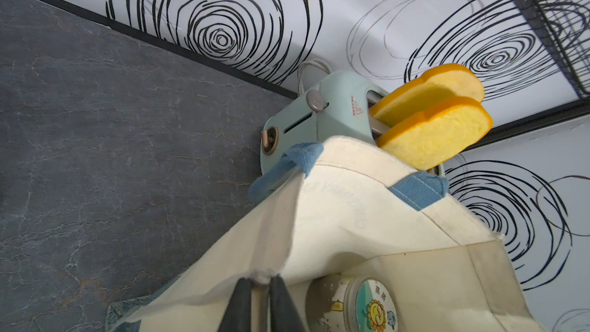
Input: Which way is the sunflower-lidded jar located at [351, 313] from the gripper, left or right? Answer in JSON.
Output: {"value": "right"}
Input: How much distance separates the camera from the sunflower-lidded jar located at [351, 313] (centimeters)? Answer in JSON.
Output: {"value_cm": 28.5}
Input: Gripper vs the sunflower-lidded jar located at [351, 313] in the camera picture: move up or move down to point straight at it? Answer in JSON.
Output: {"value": "down"}
